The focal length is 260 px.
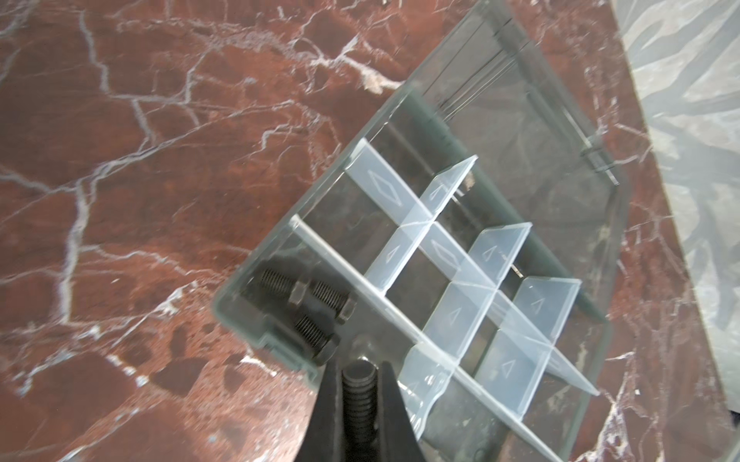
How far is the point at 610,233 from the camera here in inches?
12.92

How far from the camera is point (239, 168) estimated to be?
0.198 m

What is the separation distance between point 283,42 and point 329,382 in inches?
9.53

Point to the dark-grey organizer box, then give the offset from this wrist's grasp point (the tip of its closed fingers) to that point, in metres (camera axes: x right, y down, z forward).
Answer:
(493, 236), offset (0.118, -0.045, 0.151)

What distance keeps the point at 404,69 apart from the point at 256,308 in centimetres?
24.2

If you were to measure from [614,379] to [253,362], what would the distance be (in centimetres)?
42.3

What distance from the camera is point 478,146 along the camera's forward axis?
0.913ft

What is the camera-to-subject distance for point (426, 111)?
205 millimetres

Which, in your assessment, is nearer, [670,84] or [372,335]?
[372,335]

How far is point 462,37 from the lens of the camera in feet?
0.932

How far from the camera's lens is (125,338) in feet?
0.546

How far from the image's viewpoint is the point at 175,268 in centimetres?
17.9

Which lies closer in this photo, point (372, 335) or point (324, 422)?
point (324, 422)

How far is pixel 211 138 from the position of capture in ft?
0.633

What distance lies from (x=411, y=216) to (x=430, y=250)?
42 mm

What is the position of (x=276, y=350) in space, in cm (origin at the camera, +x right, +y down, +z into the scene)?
(-5.4, 6.6, 15.2)

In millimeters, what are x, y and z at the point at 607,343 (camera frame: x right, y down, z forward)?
(232, 104, 252)

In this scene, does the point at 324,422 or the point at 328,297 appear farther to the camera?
the point at 328,297

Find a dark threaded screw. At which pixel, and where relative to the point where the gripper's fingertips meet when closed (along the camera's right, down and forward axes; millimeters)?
(360, 387), offset (-2, -5, -14)
